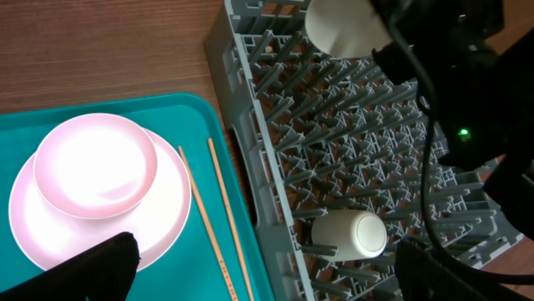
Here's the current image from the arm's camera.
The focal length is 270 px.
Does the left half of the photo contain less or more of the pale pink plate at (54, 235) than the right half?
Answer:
more
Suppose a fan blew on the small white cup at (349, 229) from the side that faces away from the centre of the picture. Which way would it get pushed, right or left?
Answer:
left
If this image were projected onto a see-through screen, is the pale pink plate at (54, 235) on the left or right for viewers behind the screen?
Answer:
right
